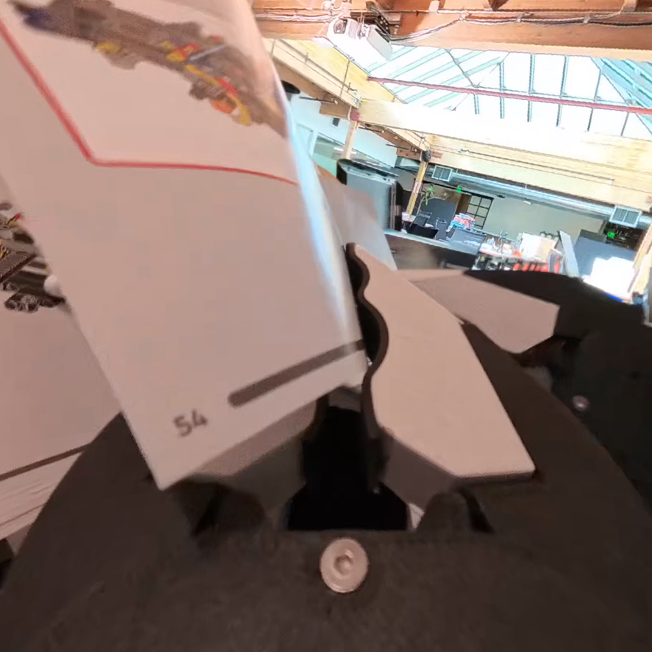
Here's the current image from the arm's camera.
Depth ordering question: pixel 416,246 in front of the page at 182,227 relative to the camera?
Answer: no
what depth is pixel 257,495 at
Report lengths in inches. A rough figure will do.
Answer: 3 in
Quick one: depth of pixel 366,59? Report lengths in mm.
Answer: 4296 mm
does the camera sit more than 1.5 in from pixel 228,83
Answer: yes
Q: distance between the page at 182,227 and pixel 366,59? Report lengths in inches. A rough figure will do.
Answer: 208 in
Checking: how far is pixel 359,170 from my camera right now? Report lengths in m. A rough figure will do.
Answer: 0.83 m
